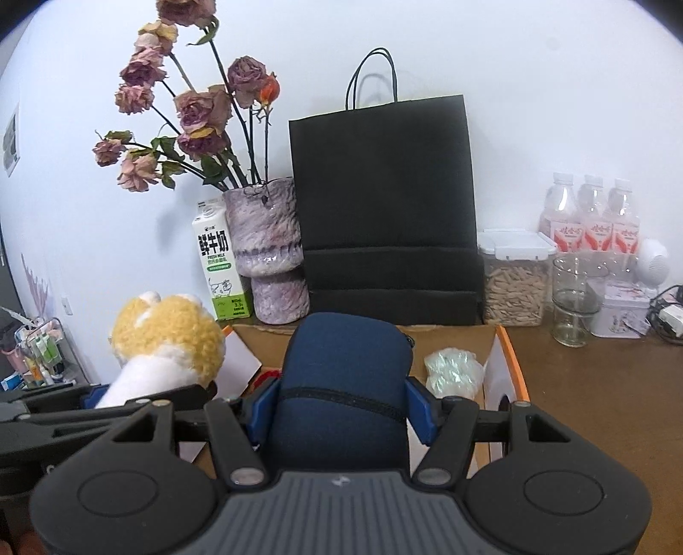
- Give me the range from the camera to the milk carton near column 220, row 273. (in centimetres) Answer in a sentence.
- I'd say 56.2 cm.
- Give me the range from the camera to the brown desk near column 598, row 384. (in centimetres) Answer in a sentence.
- I'd say 27.7 cm.
- Give me the range from the camera to the pale crinkled packet near column 453, row 372. (in centimetres) Answer in a sentence.
- I'd say 28.9 cm.
